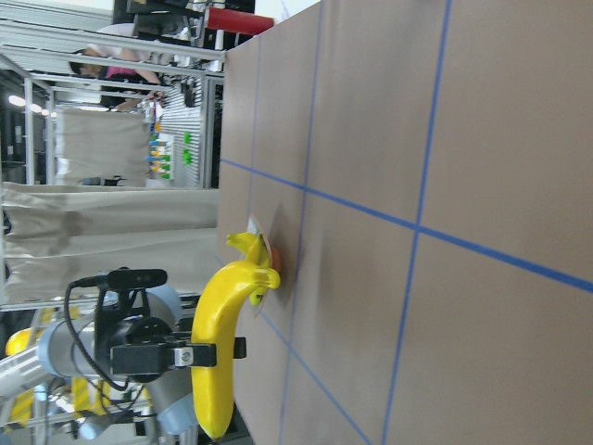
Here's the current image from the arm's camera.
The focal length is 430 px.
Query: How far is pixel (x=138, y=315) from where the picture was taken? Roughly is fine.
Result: 0.53 meters.
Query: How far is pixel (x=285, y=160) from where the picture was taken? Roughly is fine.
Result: 0.82 meters.
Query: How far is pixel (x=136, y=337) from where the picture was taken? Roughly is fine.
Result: 0.49 meters.
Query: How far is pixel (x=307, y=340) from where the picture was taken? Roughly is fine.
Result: 0.75 meters.
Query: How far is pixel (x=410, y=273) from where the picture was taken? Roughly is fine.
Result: 0.52 meters.
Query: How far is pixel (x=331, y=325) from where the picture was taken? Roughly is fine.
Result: 0.69 meters.
